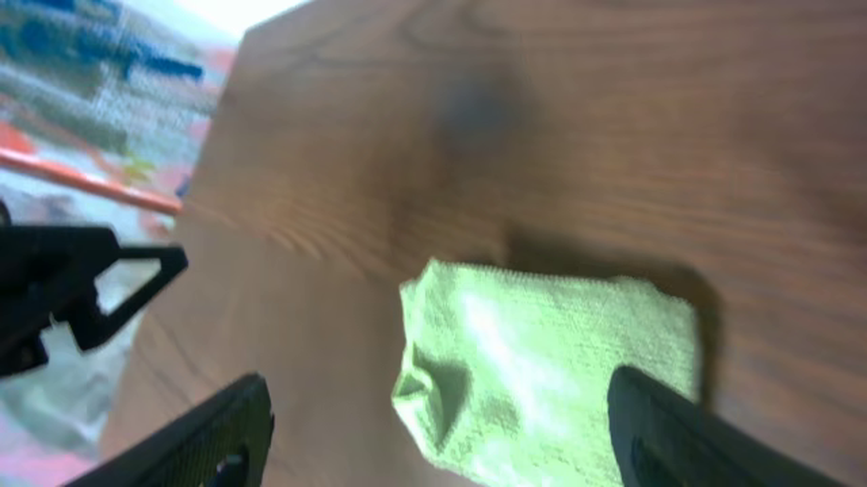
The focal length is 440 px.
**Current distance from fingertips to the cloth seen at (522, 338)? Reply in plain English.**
Roughly 5.1 inches.

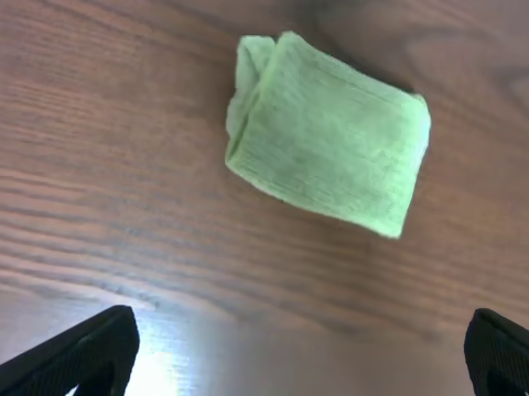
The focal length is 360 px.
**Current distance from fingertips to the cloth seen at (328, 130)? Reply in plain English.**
Roughly 7.1 inches.

